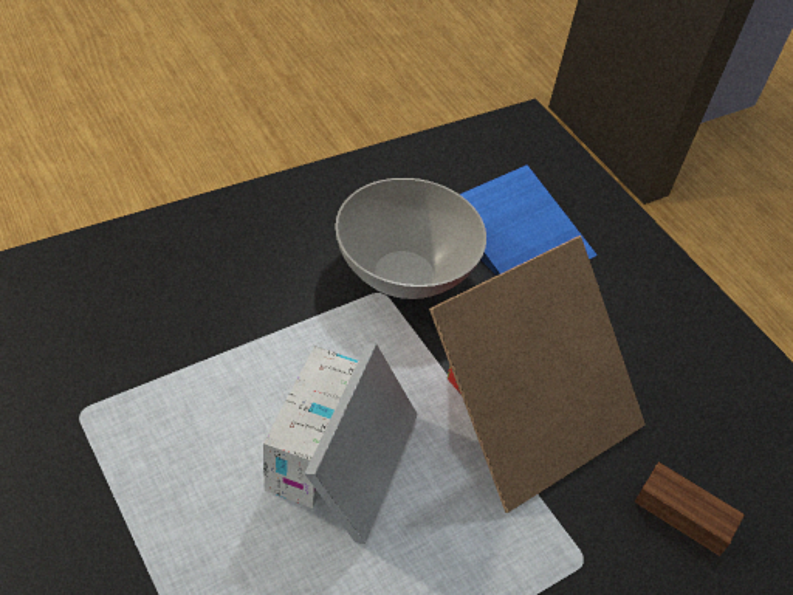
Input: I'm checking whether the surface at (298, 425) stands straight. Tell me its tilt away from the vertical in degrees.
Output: 90 deg.
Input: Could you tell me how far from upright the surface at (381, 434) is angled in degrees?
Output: 30 deg.
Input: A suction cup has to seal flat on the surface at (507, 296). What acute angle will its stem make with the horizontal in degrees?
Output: 47 deg.
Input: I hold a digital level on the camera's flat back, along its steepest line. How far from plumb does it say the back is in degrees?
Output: 49 deg.
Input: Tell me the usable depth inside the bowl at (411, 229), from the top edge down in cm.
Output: 6.4 cm.
